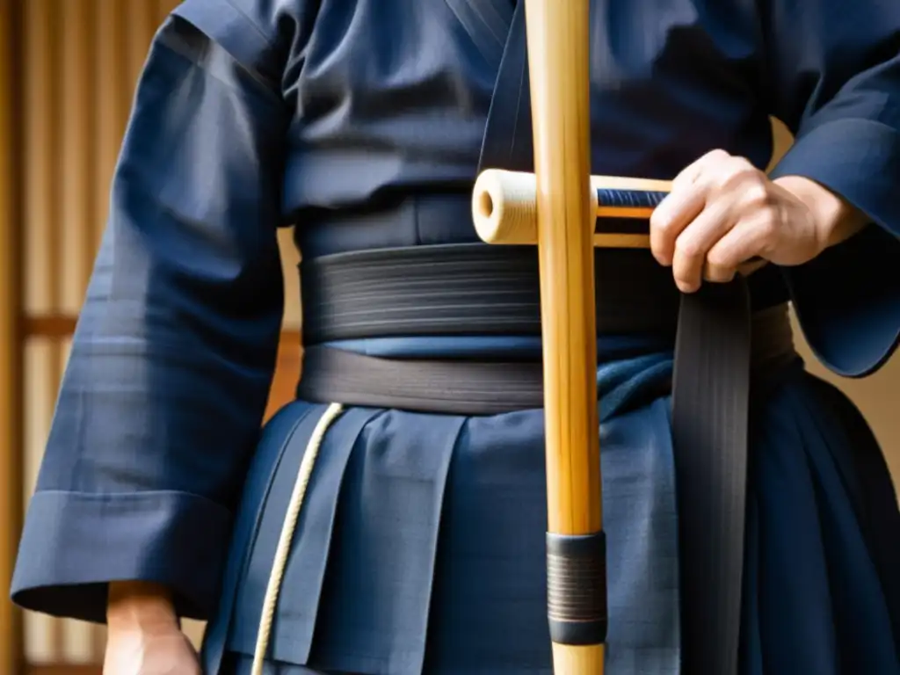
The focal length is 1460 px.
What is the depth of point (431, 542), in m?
1.421
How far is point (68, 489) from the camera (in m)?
1.530
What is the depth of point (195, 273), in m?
1.576
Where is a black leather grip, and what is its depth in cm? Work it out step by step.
Pixel: (577, 589)
Endpoints: (576, 535), (577, 643)
Span in the image = √((577 - 576)² + (643 - 535)²) = 108 px
Physical span ≈ 9.0 cm
Distance = focal length × physical span / span in the image = 1460 × 9.0 / 108 = 121.7 cm
